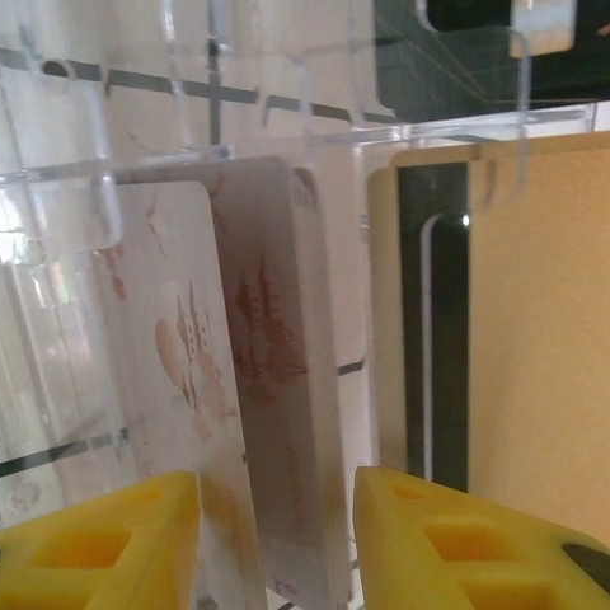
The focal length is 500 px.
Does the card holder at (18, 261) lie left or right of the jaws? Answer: left
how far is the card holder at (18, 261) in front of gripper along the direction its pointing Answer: around 1.8 inches
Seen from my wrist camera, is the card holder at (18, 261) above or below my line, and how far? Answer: up 1.1 inches
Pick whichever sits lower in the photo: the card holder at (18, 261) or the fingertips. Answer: the fingertips
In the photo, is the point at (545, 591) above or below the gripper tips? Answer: below
